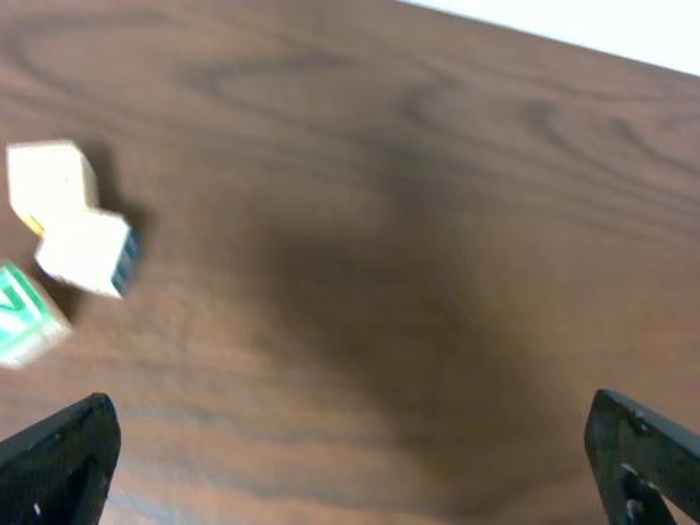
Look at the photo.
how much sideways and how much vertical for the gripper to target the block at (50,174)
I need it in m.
0.138 m left and 0.017 m up.
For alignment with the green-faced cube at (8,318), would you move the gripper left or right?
Left.
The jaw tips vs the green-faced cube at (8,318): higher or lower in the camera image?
Lower.
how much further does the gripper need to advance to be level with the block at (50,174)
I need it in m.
0.144 m.
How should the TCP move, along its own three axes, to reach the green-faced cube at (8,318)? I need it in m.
0.142 m left, 0.033 m down and 0.097 m forward.
